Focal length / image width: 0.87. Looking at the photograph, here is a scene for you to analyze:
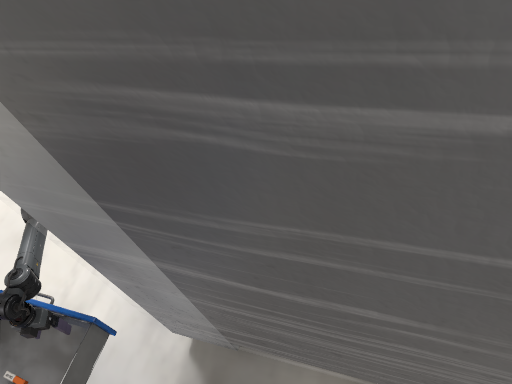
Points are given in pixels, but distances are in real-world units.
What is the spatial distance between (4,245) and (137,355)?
4.112 feet

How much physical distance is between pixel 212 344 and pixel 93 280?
81.3cm

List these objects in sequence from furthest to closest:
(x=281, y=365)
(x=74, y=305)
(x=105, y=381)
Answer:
1. (x=74, y=305)
2. (x=105, y=381)
3. (x=281, y=365)

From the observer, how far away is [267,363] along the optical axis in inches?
77.98

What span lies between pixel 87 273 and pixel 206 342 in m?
0.85

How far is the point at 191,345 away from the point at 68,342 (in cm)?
70.9

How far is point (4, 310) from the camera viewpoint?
3.874ft

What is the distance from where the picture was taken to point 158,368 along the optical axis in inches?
82.25

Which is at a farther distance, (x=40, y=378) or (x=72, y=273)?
(x=72, y=273)

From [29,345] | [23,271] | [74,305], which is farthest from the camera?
[74,305]

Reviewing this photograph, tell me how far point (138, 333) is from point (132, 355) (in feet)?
0.35

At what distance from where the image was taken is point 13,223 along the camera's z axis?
9.420ft

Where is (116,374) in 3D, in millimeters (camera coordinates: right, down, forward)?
(-657, 860, 2123)

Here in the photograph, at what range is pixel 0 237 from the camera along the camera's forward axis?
282.8cm

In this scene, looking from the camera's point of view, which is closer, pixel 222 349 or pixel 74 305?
pixel 222 349

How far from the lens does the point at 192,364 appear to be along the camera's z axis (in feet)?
6.76

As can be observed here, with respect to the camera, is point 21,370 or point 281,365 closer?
point 21,370

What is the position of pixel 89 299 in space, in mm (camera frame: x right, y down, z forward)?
(-887, 573, 2400)

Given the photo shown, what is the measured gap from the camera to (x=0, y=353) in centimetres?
156.4

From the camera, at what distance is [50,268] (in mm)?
2587

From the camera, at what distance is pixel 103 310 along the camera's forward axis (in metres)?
2.34

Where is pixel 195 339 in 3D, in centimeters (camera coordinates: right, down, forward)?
(-28.6, 69.6, 212.6)

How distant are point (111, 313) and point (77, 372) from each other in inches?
37.63
